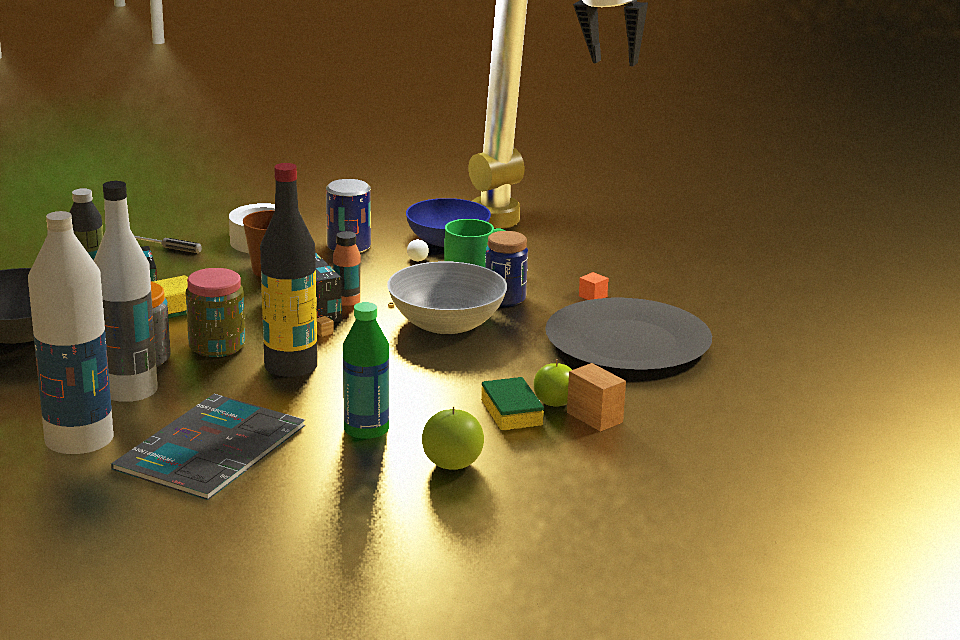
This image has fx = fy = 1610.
Query: Check if the jar at [509, 263] is closer to camera than the bottle at [366, 375].
Result: no
Query: Say which is nearer to the lens: the screwdriver at [176, 244] or the block at [596, 397]. Reply in plain English.
Result: The block, I think.
Query: Given the spot at [438, 231] and the spot at [224, 307], return the one farther from the camera. Reply in plain English.
Result: The spot at [438, 231].
Query: Camera distance of the spot at [155, 333]? Roughly is fine. Reply in plain English.
Result: 2.3 meters or so.
Query: Find the real distance, not the image one, between the jar at [509, 263] and the screwdriver at [176, 244]. Roughly is fine. Reply in plain English.
Result: Roughly 0.6 meters.
Query: Roughly how much farther back than the spot at [377, 444] is the spot at [136, 119]? Roughly is fine. Reply in plain English.
Result: Looks like 1.2 meters.
Query: What is the depth value of the spot at [166, 317]? Roughly is fine. Reply in plain English.
Result: Roughly 2.3 meters from the viewpoint.
Query: How far does the camera sit from the spot at [296, 337]? Roughly is fine. Reply in plain English.
Result: Its depth is about 2.3 meters.
